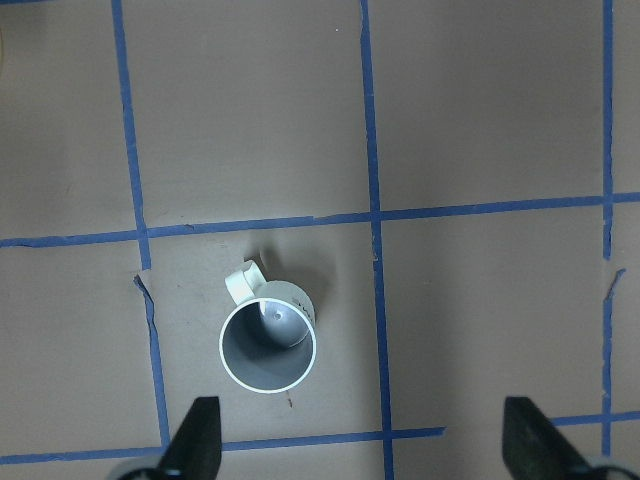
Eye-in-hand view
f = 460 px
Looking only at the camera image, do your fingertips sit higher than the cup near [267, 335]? no
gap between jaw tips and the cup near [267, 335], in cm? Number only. 33.4
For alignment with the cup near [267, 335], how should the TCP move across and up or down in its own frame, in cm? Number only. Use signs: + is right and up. (-7.1, -7.5)
